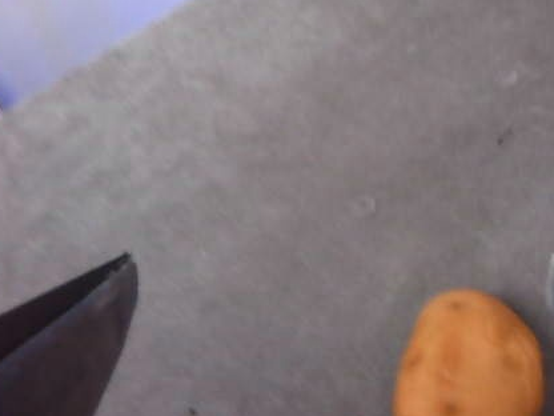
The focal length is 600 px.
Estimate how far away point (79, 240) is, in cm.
40.6
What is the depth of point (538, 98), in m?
0.415
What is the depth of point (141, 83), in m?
0.506
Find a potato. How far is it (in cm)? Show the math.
Location: (470, 383)
Opposite edges: (396, 382), (544, 382)
Size in pixels = 544 - 396 = 148 px
Physical size ≈ 6.3 cm
Depth = focal length · physical size / size in pixels = 600 · 6.3 / 148 = 25.5 cm
